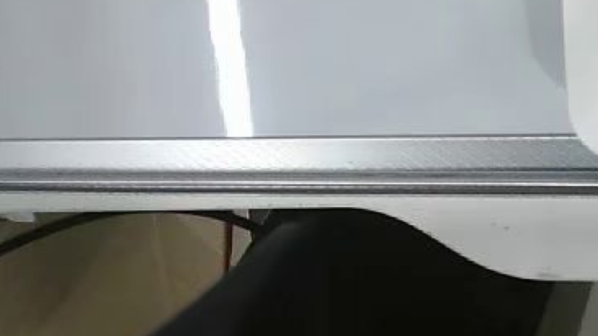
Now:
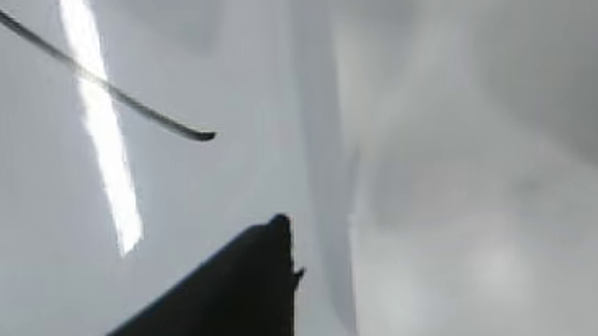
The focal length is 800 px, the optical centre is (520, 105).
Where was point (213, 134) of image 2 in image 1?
out of view
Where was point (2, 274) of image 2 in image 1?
[286, 37]
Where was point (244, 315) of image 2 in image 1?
on the gripper
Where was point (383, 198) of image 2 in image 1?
out of view
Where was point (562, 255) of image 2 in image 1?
out of view
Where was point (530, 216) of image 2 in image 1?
out of view
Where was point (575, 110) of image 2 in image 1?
out of view
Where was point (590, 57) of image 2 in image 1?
out of view
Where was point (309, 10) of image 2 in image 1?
out of view
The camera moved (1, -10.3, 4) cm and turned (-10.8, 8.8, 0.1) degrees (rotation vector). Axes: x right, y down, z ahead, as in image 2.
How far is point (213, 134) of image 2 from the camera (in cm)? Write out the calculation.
Match in image 1: out of view, so can't triangulate
Depth ≈ 16.6 cm
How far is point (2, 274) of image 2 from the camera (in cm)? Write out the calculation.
Match in image 1: (286, 37)
Lens distortion: too large to triangulate
Depth ≈ 18.2 cm
